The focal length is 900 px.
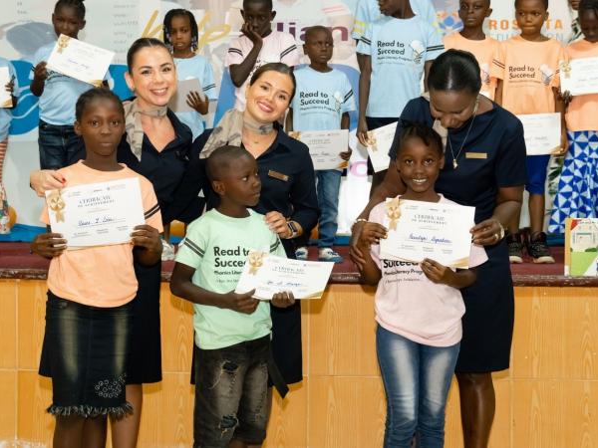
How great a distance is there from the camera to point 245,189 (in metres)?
3.32

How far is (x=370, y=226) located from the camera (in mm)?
3374

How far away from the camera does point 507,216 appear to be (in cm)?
352

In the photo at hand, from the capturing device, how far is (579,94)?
18.5ft

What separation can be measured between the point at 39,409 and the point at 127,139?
1598mm

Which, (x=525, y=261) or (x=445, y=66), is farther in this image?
(x=525, y=261)

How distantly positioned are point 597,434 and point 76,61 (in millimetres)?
3649

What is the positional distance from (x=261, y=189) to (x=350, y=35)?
12.8 feet

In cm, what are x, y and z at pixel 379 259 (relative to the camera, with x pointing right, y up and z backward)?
(31, -14, -347)

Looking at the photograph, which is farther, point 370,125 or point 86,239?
point 370,125

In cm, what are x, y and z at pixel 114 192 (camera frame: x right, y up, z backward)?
(-68, 11, -327)

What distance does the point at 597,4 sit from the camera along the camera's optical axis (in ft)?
19.5

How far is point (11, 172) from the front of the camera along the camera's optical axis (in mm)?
7676

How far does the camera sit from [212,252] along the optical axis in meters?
3.32

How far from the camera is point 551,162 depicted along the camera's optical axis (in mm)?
6204

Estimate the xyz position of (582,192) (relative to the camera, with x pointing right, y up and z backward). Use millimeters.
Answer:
(1850, 205, -5897)

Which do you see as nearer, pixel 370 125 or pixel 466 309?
pixel 466 309

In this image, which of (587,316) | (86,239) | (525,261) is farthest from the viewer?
(525,261)

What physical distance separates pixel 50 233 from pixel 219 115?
13.0 ft

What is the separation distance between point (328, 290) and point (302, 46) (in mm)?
3240

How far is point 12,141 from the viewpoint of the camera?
7668mm

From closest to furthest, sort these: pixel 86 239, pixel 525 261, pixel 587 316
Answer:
pixel 86 239, pixel 587 316, pixel 525 261

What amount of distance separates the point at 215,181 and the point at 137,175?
0.31 metres
